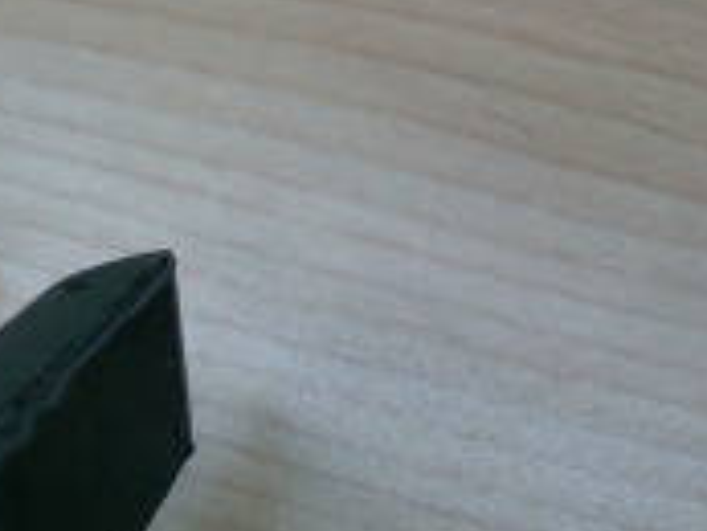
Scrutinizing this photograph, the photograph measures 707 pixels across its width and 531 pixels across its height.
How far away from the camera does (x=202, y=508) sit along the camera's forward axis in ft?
0.364

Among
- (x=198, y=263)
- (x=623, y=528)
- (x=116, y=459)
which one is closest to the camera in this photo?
(x=116, y=459)

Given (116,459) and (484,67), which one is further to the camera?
(484,67)

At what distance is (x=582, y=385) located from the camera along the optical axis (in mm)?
109

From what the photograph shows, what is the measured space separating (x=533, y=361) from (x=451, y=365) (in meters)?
0.010

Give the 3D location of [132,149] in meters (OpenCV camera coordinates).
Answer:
(-0.031, -0.017, 0.133)

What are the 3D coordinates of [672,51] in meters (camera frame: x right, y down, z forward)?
(0.047, -0.032, 0.126)

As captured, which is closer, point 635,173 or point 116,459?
point 116,459

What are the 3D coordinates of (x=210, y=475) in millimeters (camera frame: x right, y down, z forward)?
(-17, 26, 113)

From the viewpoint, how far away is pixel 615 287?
4.47 inches

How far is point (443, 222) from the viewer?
0.121 meters

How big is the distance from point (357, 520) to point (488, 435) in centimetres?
1.9

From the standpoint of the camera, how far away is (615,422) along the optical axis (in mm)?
107

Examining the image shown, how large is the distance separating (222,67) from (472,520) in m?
0.075

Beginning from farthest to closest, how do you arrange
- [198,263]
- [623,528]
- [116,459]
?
[198,263], [623,528], [116,459]

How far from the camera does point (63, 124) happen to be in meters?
0.136

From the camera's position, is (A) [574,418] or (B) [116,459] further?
(A) [574,418]

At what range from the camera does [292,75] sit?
0.440 ft

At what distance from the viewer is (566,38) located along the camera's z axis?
13.0 cm

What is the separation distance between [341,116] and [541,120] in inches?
1.14

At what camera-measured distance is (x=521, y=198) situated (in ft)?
0.396

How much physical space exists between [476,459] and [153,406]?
0.137 feet
